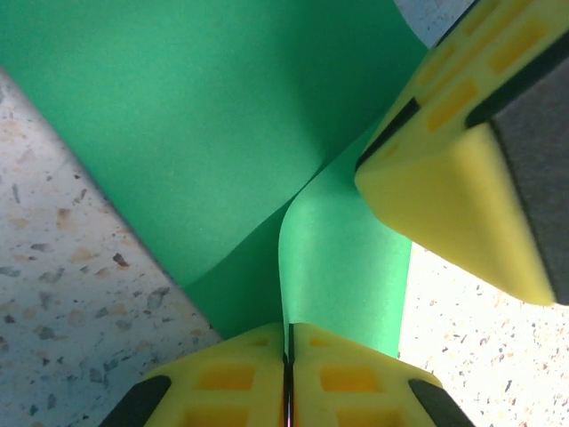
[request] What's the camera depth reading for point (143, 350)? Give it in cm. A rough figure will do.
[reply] 8 cm.
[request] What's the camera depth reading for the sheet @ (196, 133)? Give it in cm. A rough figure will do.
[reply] 8 cm.
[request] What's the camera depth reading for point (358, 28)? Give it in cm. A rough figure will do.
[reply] 10 cm.
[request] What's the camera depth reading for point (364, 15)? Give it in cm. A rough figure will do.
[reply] 10 cm.
